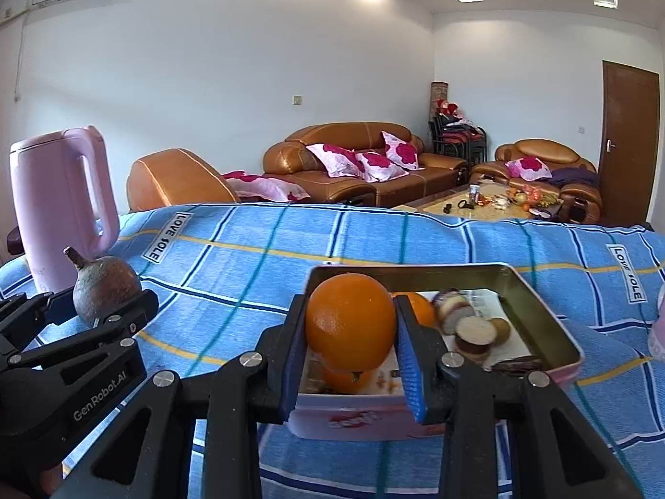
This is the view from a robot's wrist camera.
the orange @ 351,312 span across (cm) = 3.3
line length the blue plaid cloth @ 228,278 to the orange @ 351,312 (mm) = 251
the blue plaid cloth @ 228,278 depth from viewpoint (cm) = 30.9
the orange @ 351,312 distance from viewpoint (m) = 0.100
